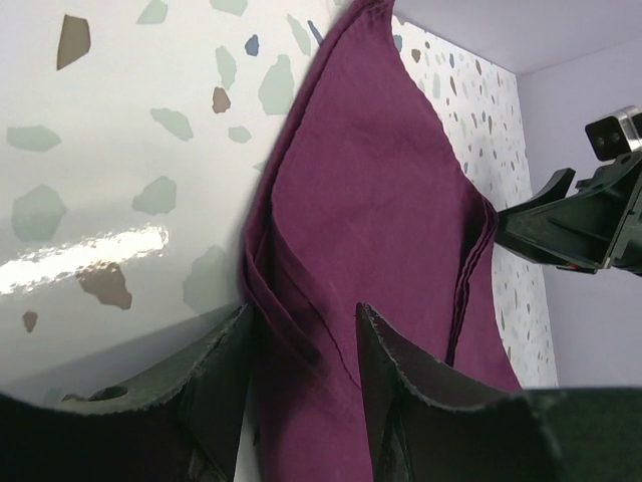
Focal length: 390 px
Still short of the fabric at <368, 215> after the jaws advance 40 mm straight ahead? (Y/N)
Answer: Y
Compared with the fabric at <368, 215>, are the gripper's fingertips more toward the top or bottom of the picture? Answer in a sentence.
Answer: The gripper's fingertips are nearer the bottom of the picture than the fabric at <368, 215>.
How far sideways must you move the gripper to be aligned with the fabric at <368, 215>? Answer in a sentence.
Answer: The horizontal offset in the image from the tool tip to the fabric at <368, 215> is 33 mm to the right.
